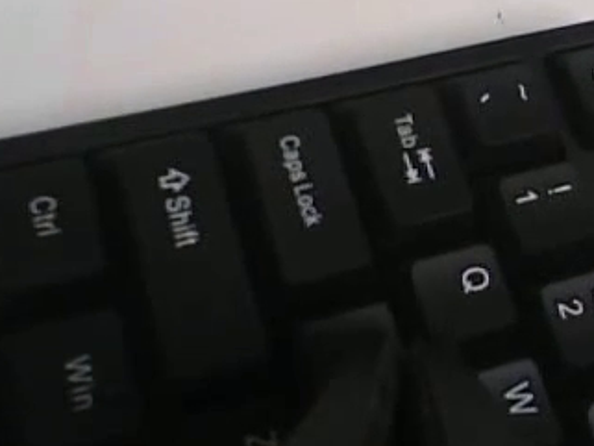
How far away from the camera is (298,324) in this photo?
0.135m

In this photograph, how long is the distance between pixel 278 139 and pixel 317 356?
35 mm

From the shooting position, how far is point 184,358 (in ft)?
0.432

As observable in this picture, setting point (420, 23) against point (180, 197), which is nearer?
point (180, 197)

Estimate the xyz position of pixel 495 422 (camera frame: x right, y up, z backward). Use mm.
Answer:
(20, -20, -90)

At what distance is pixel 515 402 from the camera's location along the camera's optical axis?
13.4cm

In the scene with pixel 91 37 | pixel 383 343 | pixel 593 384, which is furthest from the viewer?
pixel 91 37

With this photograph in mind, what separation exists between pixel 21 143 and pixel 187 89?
0.115 ft

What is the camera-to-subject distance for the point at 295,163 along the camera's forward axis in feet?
0.470

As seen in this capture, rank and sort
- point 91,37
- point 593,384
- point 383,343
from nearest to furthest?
point 383,343 < point 593,384 < point 91,37

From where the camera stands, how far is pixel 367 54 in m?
0.178

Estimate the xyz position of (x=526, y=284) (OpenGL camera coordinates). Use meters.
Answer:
(0.036, -0.010, -0.141)

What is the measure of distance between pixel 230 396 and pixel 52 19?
82 millimetres

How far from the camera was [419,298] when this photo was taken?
138 millimetres

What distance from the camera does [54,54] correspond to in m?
0.169

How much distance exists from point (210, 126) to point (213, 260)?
2.3 cm

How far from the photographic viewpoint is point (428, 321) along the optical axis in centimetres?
13.6

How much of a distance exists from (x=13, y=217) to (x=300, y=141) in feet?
0.143

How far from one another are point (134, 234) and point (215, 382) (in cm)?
2.5

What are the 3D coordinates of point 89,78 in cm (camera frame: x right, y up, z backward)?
(-3.7, 2.6, -16.8)

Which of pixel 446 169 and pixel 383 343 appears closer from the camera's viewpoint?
pixel 383 343

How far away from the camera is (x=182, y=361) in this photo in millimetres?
131

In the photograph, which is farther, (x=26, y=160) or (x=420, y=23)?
(x=420, y=23)
